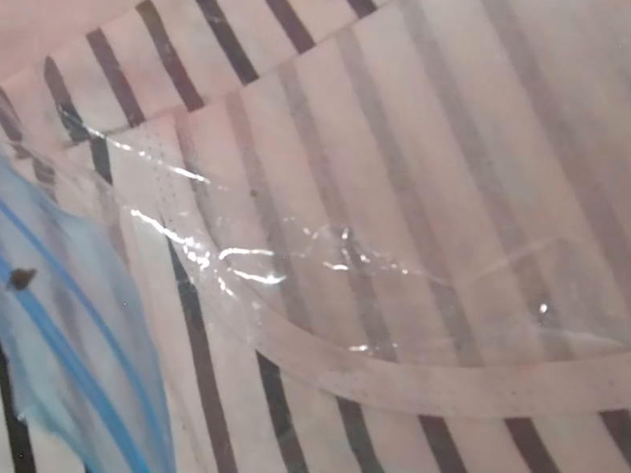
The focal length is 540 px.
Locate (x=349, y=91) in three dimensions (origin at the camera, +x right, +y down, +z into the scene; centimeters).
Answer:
(0.8, -4.0, 16.7)

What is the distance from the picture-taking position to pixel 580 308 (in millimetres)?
148

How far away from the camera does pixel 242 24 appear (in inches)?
6.96

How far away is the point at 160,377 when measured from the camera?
0.155 meters

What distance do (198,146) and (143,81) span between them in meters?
0.032

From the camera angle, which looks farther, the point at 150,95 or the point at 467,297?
the point at 150,95

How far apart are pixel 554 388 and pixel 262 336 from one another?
0.071m

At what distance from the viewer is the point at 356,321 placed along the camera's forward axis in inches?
6.06

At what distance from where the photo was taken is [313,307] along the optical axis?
0.511 ft

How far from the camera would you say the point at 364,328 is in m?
0.153

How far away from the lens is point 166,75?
176mm

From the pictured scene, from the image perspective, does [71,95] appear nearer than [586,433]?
No

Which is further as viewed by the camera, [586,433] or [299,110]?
[299,110]

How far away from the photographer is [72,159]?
170 mm

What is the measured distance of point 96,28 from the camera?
187 mm

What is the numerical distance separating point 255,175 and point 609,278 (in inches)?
3.58

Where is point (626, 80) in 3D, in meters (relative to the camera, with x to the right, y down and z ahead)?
(0.073, -0.036, 0.158)

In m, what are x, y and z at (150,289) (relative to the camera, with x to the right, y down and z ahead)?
(-0.051, 0.015, 0.159)

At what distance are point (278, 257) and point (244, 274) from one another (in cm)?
1.1

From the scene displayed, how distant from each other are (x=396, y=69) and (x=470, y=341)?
2.88 inches
